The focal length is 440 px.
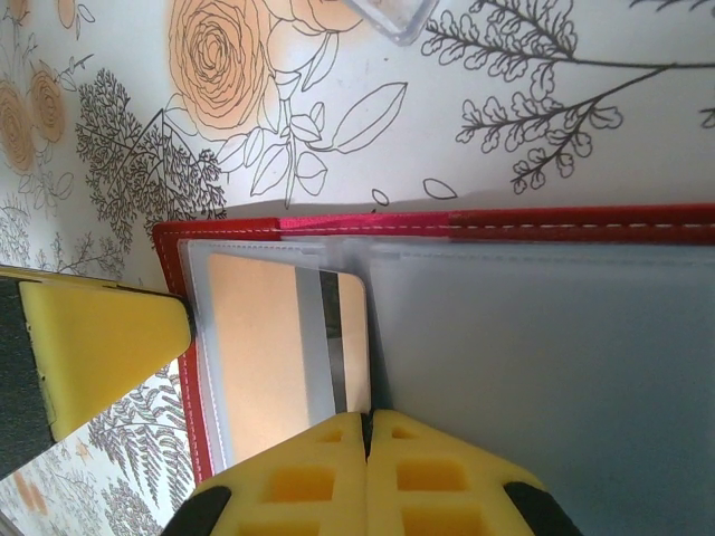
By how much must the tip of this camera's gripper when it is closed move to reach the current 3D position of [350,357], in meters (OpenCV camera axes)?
(-0.004, -0.016, 0.003)

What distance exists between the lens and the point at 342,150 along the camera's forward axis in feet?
0.30

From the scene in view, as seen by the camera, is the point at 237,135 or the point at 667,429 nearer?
the point at 667,429

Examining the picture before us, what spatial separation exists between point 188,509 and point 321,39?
0.09 meters

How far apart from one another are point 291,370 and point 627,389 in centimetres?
7.4

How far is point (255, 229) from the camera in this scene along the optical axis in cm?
11.0

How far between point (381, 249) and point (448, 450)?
3.9cm

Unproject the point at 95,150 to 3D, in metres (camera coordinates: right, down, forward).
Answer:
(-0.095, -0.042, 0.154)

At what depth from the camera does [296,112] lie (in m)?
0.10

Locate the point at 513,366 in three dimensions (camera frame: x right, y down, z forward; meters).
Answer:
(0.027, 0.018, 0.078)

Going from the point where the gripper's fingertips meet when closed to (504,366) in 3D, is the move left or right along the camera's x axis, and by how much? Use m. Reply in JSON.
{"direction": "right", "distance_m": 0.025}

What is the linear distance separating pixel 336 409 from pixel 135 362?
0.05m

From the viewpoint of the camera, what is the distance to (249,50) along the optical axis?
0.329 feet

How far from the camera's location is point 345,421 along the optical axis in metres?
0.09

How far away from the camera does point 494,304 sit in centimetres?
7.7

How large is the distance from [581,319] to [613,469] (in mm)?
26

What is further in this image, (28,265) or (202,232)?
(28,265)

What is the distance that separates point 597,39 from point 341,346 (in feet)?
0.24

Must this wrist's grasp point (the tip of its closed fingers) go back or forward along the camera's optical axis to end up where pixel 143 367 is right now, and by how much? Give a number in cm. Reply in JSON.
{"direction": "forward", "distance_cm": 1.9}

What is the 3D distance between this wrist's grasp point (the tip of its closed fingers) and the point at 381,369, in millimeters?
14

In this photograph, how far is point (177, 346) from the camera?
123 millimetres

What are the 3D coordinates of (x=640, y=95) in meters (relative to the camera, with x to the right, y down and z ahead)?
(0.039, -0.024, 0.060)

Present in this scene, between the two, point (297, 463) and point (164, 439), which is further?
point (164, 439)

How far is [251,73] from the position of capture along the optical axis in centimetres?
10.2

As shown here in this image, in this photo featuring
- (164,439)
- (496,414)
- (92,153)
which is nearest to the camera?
(496,414)

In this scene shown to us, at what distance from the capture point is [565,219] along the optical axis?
68 millimetres

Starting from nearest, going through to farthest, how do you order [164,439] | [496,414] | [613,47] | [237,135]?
1. [613,47]
2. [496,414]
3. [237,135]
4. [164,439]
